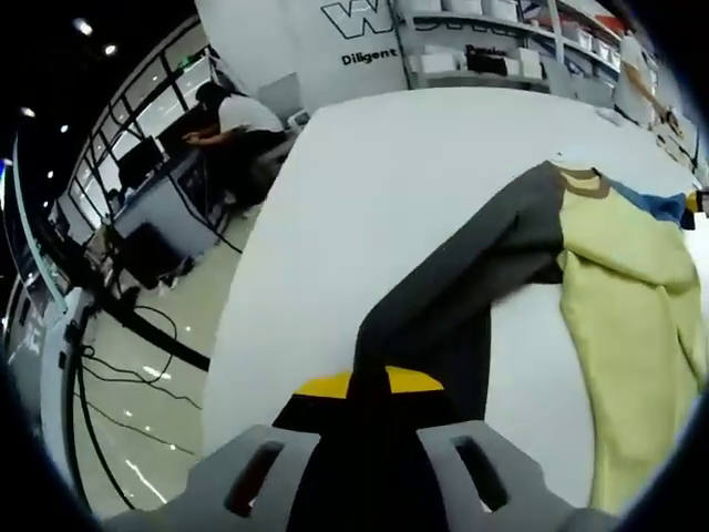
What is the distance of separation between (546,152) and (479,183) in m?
0.188

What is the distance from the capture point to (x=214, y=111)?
114.7 centimetres

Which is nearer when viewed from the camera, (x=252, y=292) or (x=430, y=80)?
(x=252, y=292)

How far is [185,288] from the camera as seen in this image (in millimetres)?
1475

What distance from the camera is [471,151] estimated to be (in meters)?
0.287

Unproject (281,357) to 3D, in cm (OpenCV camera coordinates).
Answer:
(-6.0, 7.0, 16.5)

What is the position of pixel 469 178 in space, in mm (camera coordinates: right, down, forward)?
(131, -104, 246)

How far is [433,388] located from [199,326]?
1561 millimetres

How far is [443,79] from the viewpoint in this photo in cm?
154.5

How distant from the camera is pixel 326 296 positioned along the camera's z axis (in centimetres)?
19.1

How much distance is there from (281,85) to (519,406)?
206.7cm

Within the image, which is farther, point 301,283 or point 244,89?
point 244,89

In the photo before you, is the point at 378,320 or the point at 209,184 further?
the point at 209,184

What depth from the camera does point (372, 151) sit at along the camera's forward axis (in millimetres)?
346

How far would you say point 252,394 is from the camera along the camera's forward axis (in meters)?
0.149

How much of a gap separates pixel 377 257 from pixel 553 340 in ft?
0.528

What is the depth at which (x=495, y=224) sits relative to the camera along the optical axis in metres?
0.166

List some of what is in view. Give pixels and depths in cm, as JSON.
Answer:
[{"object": "white table", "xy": [366, 200], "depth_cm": 26.2}, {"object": "person", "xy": [239, 122], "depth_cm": 125.3}, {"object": "dark grey sleeve", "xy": [476, 278], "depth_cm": 15.0}]
